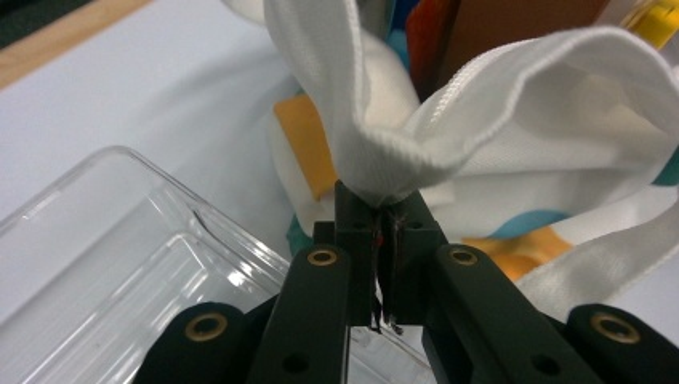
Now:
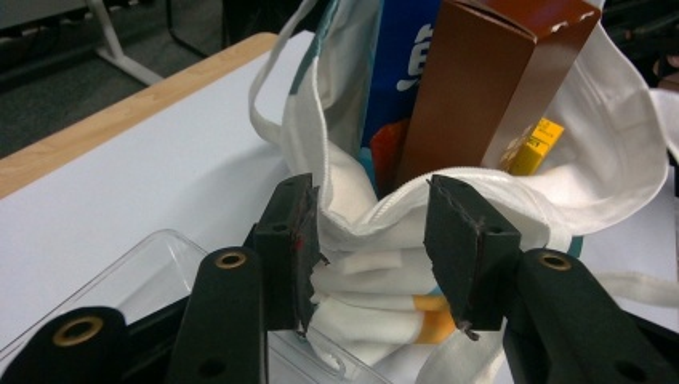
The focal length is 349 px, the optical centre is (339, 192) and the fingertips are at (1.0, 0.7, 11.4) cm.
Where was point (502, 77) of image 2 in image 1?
out of view
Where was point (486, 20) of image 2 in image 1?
out of view
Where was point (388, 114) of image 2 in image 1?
out of view
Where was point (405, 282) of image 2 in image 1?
[456, 223]
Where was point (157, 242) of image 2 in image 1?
[107, 167]
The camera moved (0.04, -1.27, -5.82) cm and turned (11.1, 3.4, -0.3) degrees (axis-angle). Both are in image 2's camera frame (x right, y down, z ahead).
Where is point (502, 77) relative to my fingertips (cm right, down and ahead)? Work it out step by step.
Same point in image 1: out of view, so can't triangulate
Estimated depth ≈ 15.7 cm
Right of the camera = (x − centre x) × depth ÷ focal length = (502 − 339) × 15.7 ÷ 349 = 7.3 cm
Down from the camera = (y − centre y) × depth ÷ focal length = (77 − 192) × 15.7 ÷ 349 = -5.2 cm
Offset = (right, down, depth) − fingertips = (7.3, -5.2, 15.7) − (1.0, 0.7, 11.4) = (6.3, -5.9, 4.3) cm
Would closing now pinch that exact spot? no
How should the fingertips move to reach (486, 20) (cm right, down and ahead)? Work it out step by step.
Same point in image 1: out of view, so can't triangulate
Estimated depth ≈ 14.9 cm
Right of the camera = (x − centre x) × depth ÷ focal length = (486 − 339) × 14.9 ÷ 349 = 6.3 cm
Down from the camera = (y − centre y) × depth ÷ focal length = (20 − 192) × 14.9 ÷ 349 = -7.3 cm
Offset = (right, down, depth) − fingertips = (6.3, -7.3, 14.9) − (1.0, 0.7, 11.4) = (5.3, -8.0, 3.5) cm
Would closing now pinch that exact spot? no
